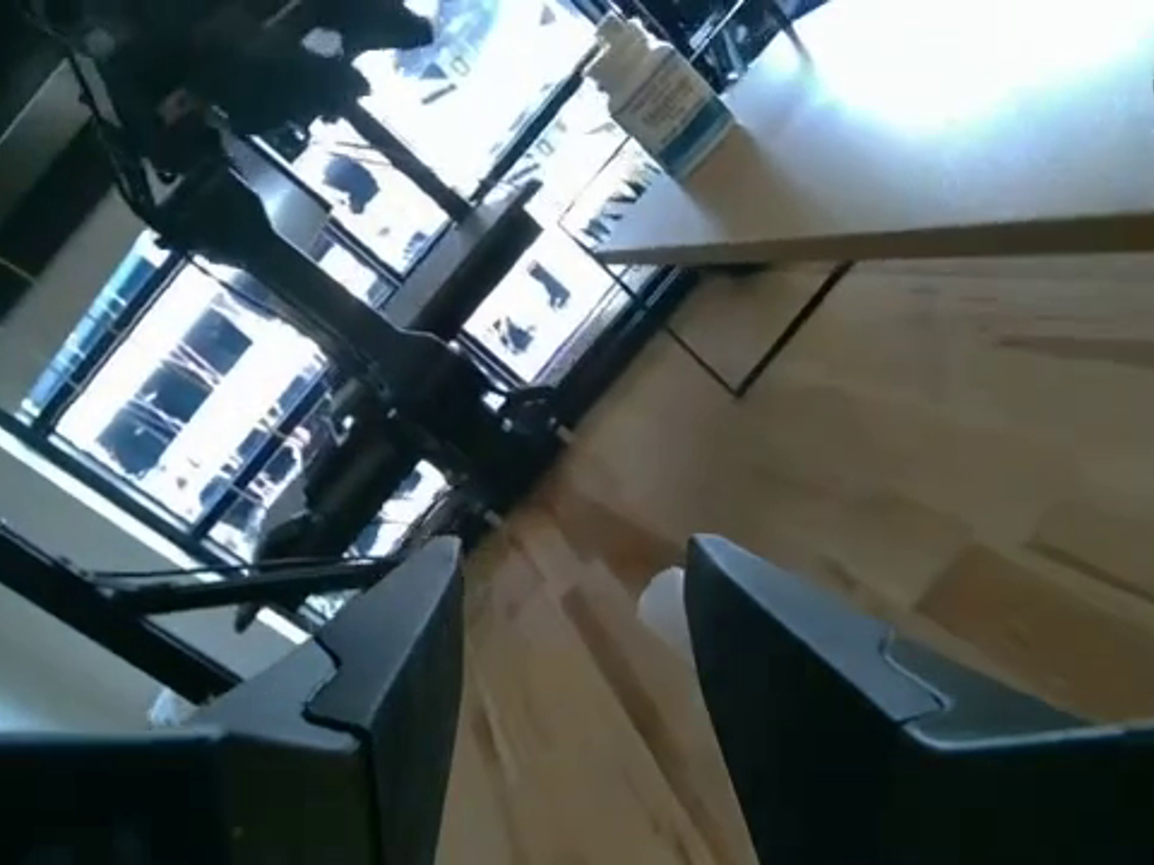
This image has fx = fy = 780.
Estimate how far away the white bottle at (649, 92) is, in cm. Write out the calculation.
Real size ≈ 4.8 cm
Opposite edges: (619, 123), (683, 59)
Size in pixels = sqrt((683 - 619)^2 + (123 - 59)^2) = 91 px
Distance from the camera = focal length * real size / size in pixels = 780 * 4.8 / 91 = 41.1 cm
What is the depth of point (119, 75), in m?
0.537
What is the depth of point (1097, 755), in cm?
4.2
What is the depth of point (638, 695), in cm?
42.5
